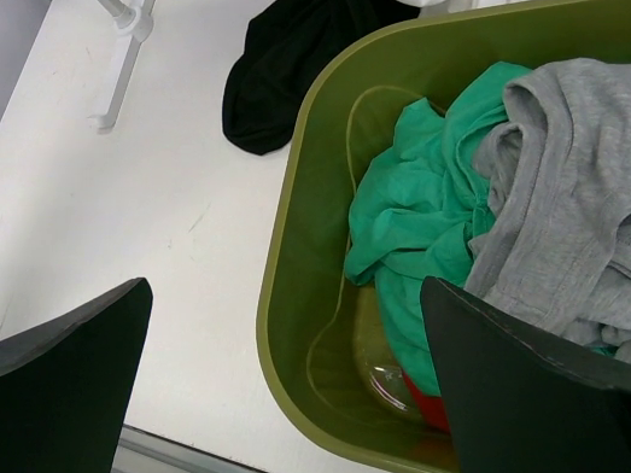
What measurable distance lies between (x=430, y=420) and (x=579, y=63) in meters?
0.25

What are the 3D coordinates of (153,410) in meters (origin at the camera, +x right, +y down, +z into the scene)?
(-0.171, 0.185, 0.489)

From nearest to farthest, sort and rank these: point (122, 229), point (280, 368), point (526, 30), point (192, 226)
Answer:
point (280, 368) → point (526, 30) → point (192, 226) → point (122, 229)

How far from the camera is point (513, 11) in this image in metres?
0.29

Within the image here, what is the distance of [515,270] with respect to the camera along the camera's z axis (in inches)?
9.94

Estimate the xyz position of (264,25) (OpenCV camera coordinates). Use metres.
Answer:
(-0.066, -0.274, 0.606)

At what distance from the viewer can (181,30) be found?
68.7 centimetres

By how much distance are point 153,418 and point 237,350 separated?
4.64 inches

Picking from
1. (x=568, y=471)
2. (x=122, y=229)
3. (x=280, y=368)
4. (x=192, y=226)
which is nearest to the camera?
(x=568, y=471)

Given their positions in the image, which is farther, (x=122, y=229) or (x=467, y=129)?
(x=122, y=229)

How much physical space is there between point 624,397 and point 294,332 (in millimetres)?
256

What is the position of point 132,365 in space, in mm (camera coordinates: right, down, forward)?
(-52, 36, 130)

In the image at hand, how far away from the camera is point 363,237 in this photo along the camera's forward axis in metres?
0.35

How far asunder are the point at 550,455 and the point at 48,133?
0.83 metres

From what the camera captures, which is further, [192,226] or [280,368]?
[192,226]

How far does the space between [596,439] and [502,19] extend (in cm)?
29.5

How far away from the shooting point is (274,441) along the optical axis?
1.413 feet

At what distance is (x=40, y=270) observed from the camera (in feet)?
2.06

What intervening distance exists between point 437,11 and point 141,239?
425mm

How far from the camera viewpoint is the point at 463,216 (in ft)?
0.97

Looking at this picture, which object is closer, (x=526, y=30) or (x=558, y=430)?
(x=558, y=430)

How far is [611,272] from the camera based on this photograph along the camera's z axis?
24.0 centimetres

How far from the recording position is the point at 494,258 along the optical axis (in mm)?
259
